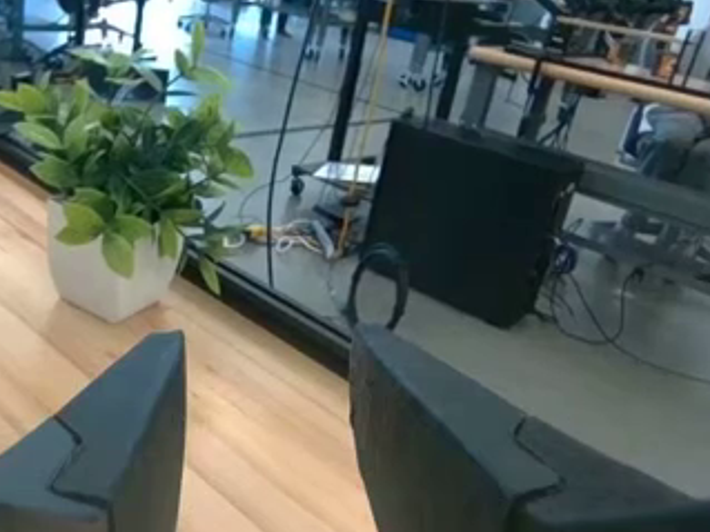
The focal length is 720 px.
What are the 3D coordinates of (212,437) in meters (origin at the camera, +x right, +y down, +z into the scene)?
(-0.076, 0.091, 0.379)

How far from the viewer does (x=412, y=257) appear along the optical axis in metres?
2.528

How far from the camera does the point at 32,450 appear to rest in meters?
0.061

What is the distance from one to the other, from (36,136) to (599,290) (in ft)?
9.587

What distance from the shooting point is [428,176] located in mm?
2405

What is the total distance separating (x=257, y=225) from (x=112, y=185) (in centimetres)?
237.8

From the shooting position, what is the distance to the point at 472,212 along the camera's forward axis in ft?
7.813

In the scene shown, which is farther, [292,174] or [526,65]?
[292,174]

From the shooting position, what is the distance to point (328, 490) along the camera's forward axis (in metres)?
0.368

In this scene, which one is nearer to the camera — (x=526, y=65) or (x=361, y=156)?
(x=526, y=65)

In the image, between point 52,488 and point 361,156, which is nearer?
point 52,488

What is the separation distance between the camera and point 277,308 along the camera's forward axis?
464 millimetres

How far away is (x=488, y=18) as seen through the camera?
291.4 cm

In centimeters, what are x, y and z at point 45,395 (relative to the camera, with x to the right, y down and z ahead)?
(-16.6, 7.1, 36.7)

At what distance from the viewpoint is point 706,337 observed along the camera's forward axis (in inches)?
114.06

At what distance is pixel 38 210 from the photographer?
1.866ft

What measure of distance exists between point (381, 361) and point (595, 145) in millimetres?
3022

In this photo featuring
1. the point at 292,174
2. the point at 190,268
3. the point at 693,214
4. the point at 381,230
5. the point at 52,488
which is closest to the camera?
the point at 52,488

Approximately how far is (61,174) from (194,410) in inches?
5.97

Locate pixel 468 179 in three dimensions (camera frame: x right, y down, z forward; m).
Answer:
(0.341, -0.273, 2.350)

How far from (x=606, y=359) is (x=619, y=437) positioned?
462 millimetres

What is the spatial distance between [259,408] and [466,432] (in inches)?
13.83

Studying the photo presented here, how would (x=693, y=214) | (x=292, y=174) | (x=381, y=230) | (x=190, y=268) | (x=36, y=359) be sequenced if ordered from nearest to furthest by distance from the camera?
(x=36, y=359) → (x=190, y=268) → (x=693, y=214) → (x=381, y=230) → (x=292, y=174)
